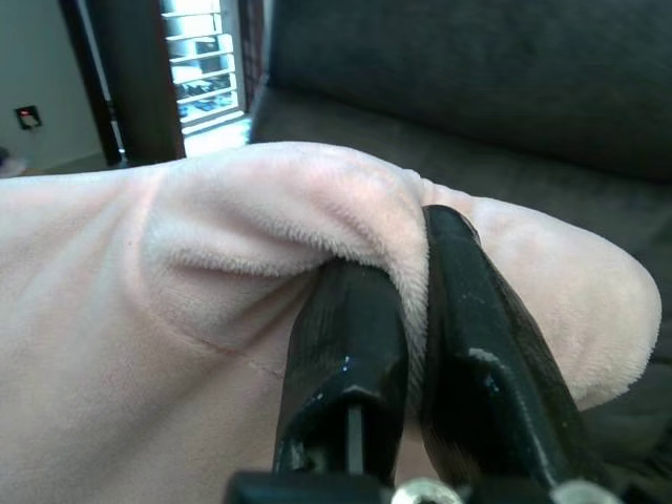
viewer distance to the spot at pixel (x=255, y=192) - 2.8 in
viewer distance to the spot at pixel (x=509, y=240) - 3.7 in
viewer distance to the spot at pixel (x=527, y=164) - 18.8 in
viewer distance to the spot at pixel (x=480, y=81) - 18.0 in
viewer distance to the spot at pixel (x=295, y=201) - 2.7 in
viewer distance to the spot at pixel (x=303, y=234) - 2.6 in
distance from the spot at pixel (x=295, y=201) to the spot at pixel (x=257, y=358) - 1.4 in
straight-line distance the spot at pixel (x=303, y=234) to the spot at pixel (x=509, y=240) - 2.0 in
